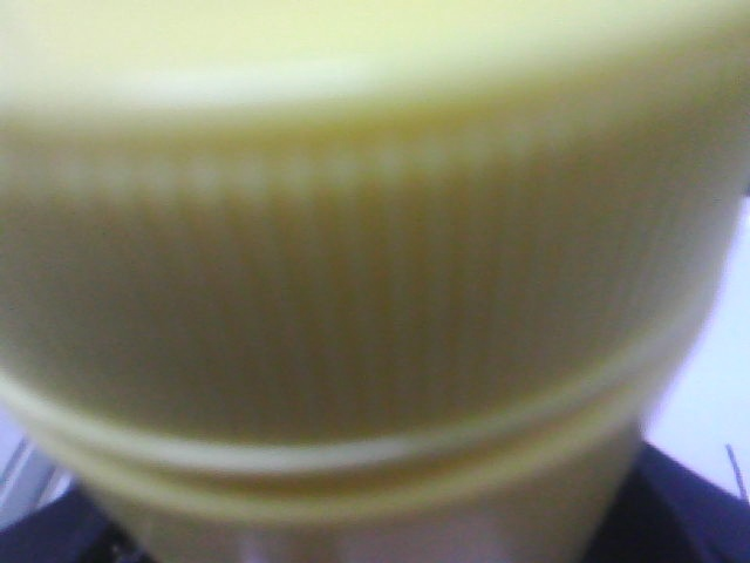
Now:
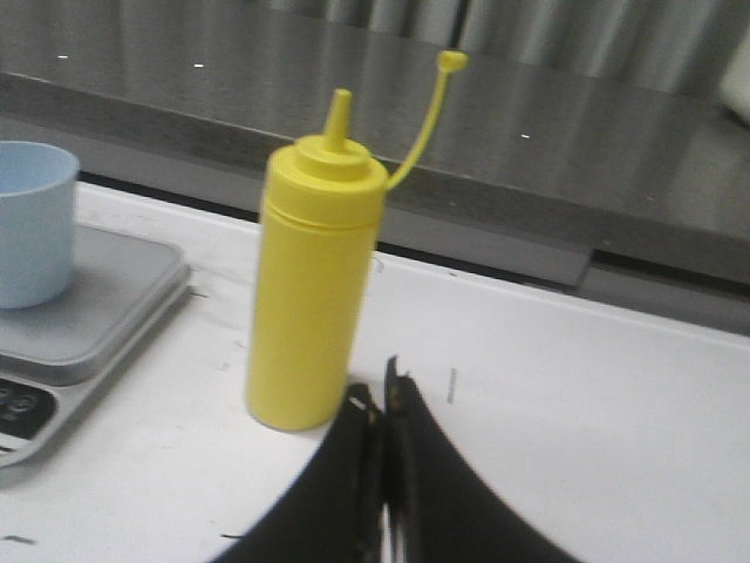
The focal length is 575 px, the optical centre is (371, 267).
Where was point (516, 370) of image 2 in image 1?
out of view
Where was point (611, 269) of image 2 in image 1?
out of view
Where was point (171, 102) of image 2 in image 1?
out of view
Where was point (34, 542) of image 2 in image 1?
out of view
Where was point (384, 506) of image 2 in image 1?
on the gripper
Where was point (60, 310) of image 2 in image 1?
out of view
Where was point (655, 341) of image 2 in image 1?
out of view
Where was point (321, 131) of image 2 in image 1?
out of view
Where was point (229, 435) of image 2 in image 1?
out of view
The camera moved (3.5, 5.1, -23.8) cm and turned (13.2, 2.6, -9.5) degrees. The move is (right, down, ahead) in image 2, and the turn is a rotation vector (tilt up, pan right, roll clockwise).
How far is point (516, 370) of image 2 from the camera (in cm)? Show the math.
Same point in image 1: out of view, so can't triangulate
Estimated depth ≈ 44.2 cm
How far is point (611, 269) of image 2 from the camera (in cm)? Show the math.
Same point in image 1: out of view, so can't triangulate
Estimated depth ≈ 53.5 cm
